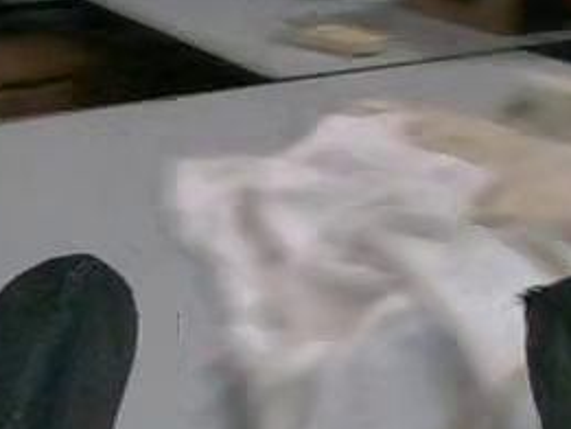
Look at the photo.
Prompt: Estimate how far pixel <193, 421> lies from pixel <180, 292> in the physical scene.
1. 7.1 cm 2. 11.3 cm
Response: 2

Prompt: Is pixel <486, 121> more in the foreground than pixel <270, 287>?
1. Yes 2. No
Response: 2

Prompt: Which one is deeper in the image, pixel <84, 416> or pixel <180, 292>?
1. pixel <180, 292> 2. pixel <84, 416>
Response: 1

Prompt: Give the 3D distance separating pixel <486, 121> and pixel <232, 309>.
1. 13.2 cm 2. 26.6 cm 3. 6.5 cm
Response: 2

